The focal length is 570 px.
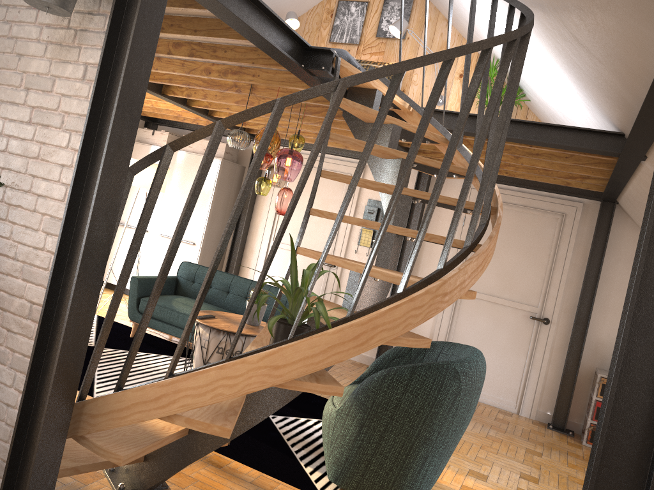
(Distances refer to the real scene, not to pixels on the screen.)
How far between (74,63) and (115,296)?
0.98 meters

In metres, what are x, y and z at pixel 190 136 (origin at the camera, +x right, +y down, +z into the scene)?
(-0.55, -0.34, 2.28)

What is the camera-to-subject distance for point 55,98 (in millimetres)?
2357

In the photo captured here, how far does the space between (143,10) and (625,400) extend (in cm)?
202

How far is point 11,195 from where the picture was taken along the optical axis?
2402mm

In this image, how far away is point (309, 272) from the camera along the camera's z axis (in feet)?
7.41

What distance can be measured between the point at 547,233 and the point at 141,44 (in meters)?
4.96

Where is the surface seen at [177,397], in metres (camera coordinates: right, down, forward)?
(-0.57, 0.67, 2.15)

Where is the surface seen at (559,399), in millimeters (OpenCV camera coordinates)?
(2347, 1802, 5721)

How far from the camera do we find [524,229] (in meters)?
6.08

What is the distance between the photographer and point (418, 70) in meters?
6.67

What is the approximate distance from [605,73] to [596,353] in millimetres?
3586

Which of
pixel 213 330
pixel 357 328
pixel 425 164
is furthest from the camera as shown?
pixel 213 330

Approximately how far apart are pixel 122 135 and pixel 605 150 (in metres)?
3.01

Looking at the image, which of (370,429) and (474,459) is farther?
(474,459)

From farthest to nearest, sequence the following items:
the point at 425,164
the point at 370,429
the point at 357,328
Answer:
the point at 425,164, the point at 370,429, the point at 357,328

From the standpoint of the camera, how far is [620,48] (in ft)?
8.71

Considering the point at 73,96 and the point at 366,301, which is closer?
the point at 73,96

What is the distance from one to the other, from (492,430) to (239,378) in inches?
149

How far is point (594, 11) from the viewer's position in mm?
2602

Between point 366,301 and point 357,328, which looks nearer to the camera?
point 357,328

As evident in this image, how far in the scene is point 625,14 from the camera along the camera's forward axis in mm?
2343

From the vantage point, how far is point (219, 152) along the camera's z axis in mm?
7110
